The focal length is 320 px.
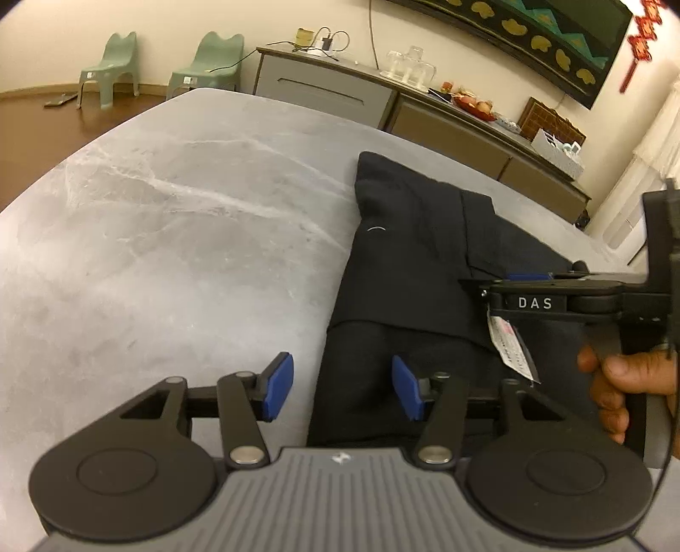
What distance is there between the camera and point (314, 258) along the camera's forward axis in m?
0.25

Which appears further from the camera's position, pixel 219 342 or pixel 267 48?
pixel 267 48

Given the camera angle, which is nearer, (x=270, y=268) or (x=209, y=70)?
(x=270, y=268)

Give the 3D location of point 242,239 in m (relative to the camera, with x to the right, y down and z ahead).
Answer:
(-0.081, -0.041, 0.244)

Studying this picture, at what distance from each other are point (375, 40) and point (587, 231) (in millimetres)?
1659

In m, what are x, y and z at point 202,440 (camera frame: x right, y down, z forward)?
(-0.072, 0.076, 0.136)

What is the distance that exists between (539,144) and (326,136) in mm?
1316

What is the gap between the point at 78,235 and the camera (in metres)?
0.19

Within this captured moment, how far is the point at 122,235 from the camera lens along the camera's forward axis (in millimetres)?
208

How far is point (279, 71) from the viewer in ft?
3.82

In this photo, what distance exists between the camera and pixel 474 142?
1220mm

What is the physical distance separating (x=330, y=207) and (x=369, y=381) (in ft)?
0.65

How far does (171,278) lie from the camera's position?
0.20 metres

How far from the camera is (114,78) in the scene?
1.26 metres

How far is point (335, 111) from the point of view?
1.27 m

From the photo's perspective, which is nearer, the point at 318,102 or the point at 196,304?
the point at 196,304

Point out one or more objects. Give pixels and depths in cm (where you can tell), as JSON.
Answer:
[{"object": "long grey sideboard", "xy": [425, 111], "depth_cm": 117.6}, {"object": "grey marbled table", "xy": [169, 212], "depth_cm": 24.0}, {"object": "dark navy garment", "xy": [407, 254]}]

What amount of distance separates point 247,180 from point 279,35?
5.181 feet
